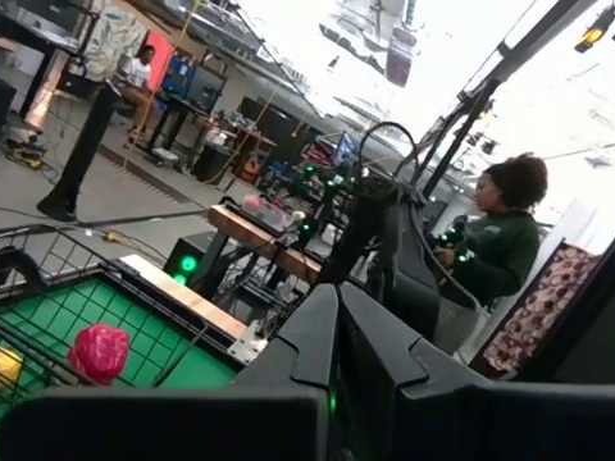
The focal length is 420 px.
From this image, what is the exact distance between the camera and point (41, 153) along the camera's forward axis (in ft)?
11.876

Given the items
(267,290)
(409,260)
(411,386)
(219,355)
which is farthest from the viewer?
(267,290)

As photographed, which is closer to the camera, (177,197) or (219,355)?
(219,355)

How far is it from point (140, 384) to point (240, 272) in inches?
92.44

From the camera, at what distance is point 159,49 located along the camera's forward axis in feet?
16.915

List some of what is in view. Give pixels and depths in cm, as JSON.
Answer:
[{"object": "person", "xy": [499, 243], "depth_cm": 172.6}]

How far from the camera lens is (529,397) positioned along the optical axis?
0.036 metres

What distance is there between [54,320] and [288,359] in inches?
25.95

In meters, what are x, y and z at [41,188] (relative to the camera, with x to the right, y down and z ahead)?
(-2.058, -0.322, 3.164)

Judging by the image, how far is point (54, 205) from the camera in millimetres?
2888

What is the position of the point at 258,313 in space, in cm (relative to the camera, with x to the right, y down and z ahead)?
(-32.7, 54.6, 273.7)

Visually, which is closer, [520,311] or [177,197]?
[520,311]

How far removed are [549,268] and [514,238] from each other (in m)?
2.708

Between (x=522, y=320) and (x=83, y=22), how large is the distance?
487.7 cm

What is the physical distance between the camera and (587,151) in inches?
163.80

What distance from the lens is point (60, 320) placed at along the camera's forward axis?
607 millimetres

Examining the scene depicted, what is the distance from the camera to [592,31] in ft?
10.015

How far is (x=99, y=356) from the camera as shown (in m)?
0.505
